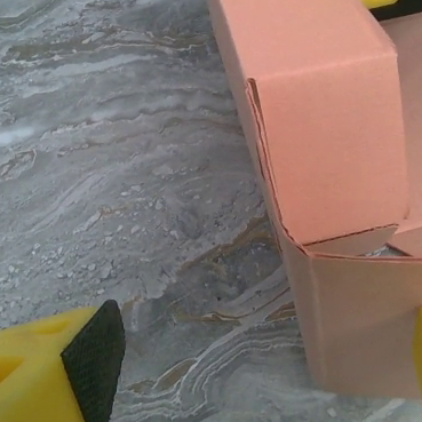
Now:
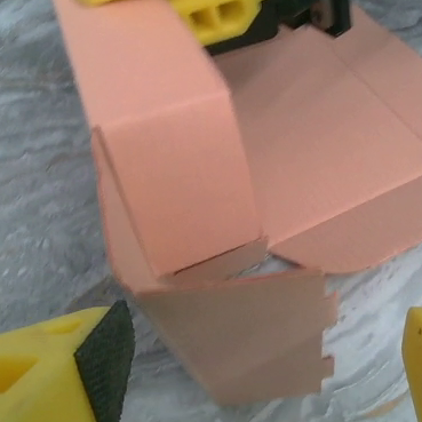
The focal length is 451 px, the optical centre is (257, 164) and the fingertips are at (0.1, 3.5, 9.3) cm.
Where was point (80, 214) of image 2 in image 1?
[193, 179]
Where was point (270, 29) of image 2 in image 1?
out of view
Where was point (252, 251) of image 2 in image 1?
[381, 235]
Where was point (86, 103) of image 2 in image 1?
[238, 54]
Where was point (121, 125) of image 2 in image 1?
[277, 79]
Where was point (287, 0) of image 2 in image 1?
out of view
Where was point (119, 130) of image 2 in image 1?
[274, 85]
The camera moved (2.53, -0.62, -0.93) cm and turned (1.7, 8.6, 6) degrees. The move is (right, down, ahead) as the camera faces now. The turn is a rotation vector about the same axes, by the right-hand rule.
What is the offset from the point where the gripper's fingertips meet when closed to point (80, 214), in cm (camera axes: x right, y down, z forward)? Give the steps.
In image 1: (193, 179)
Lens distortion: small
Corrected for the turn = (193, 179) rotated by (-1.7, -8.6, -6) degrees = (125, 204)
Shift in x = 125 − 80 = 45 px
Pixels from centre = 125 − 257 = -132 px
Depth = (focal length × move right − pixels from centre × move ahead) / shift = (451 × 2.53 − (-132) × (-0.93)) / 45 = (1141.03 − 122.76) / 45 = 1018.27 / 45 = 22.6 cm
Right of the camera = (x − centre x) × depth / focal length = (80 − 257) × 22.6 / 451 = -8.9 cm
Down from the camera = (y − centre y) × depth / focal length = (214 − 164) × 22.6 / 451 = 2.5 cm
Offset = (right, down, depth) − fingertips = (-8.9, 2.5, 22.6) − (0.1, 3.5, 9.3) = (-9.0, -1.0, 13.3) cm
Is that point where the fingertips would close? no
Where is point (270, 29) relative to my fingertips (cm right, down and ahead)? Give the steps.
In image 1: out of view, so can't triangulate
Depth ≈ 18.3 cm
Right of the camera = (x − centre x) × depth / focal length = (270 − 257) × 18.3 / 451 = 0.5 cm
Down from the camera = (y − centre y) × depth / focal length = (29 − 164) × 18.3 / 451 = -5.5 cm
Offset = (right, down, depth) − fingertips = (0.5, -5.5, 18.3) − (0.1, 3.5, 9.3) = (0.4, -9.0, 9.0) cm
Is that point where the fingertips would close? no
